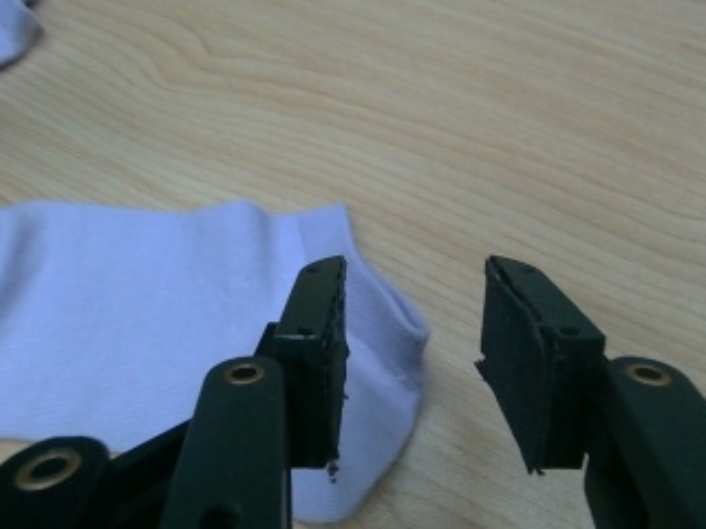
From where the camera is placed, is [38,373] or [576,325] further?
[38,373]

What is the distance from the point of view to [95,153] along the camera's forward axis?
198mm

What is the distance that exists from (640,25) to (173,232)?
0.22 m

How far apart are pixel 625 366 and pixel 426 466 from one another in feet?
0.23

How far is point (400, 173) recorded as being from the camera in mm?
177

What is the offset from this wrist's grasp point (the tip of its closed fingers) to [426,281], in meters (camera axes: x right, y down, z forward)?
(0.010, -0.001, 0.040)

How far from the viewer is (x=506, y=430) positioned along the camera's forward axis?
12.5cm

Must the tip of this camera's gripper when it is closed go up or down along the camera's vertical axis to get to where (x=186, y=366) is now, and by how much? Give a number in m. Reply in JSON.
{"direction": "down", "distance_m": 0.023}

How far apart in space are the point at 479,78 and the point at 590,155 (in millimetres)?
59

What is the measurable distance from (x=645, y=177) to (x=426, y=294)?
0.09m

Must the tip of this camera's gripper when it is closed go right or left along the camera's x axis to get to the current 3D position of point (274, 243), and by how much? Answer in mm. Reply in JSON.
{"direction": "left", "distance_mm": 40}

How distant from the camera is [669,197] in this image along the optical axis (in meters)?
0.16

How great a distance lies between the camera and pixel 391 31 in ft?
0.74

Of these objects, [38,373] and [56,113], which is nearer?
[38,373]

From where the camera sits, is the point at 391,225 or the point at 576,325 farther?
the point at 391,225

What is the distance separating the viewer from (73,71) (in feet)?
0.76

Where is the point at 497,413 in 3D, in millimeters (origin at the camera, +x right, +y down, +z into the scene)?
(39, 40, 127)

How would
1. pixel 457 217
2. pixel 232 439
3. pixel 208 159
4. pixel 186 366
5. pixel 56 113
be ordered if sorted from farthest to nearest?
pixel 56 113, pixel 208 159, pixel 457 217, pixel 186 366, pixel 232 439

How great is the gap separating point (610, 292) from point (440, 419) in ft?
0.22

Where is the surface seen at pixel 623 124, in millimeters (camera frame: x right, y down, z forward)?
(105, -54, 181)

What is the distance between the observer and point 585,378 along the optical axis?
0.07 metres

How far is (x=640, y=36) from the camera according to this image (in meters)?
0.21

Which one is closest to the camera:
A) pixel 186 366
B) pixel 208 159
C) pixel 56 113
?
pixel 186 366

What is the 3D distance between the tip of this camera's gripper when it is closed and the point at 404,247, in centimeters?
4.9

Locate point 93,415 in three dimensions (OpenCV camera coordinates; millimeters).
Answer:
(-72, 42, 136)

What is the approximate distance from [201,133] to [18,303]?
9.0cm

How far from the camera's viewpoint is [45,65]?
0.771 ft
